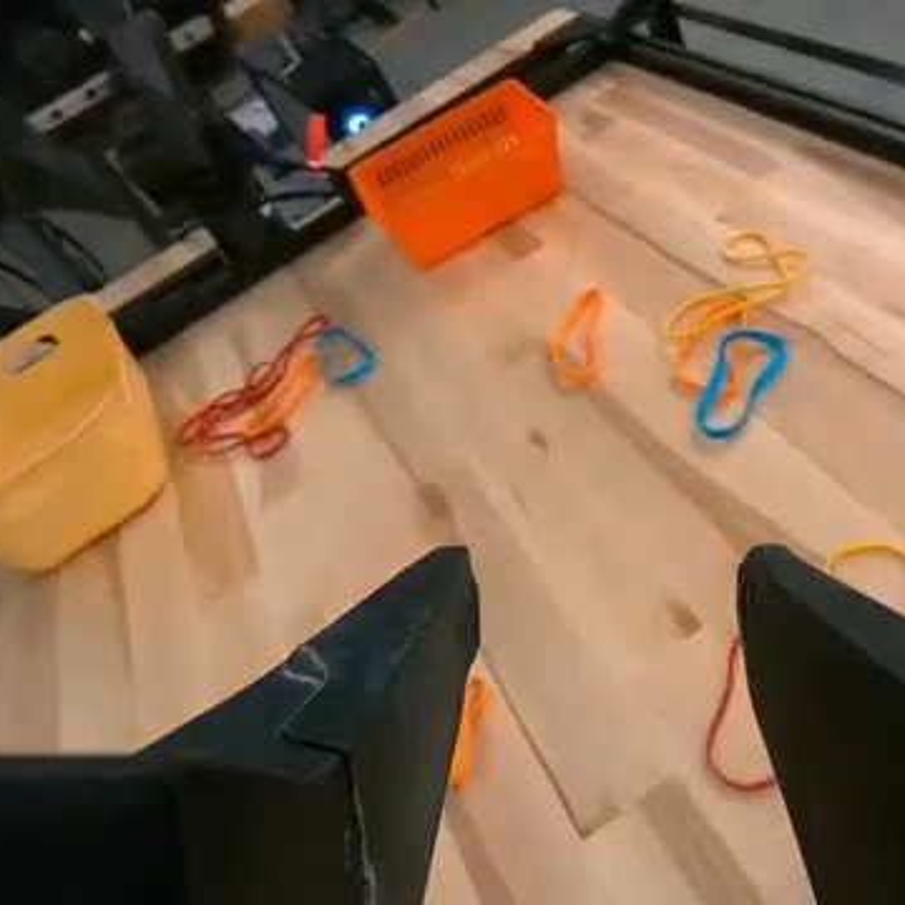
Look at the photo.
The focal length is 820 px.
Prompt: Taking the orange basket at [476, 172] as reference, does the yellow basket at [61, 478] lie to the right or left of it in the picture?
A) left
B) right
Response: A

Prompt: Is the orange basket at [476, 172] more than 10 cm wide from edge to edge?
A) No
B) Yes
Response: B

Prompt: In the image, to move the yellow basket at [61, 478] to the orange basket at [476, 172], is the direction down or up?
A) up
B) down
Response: A

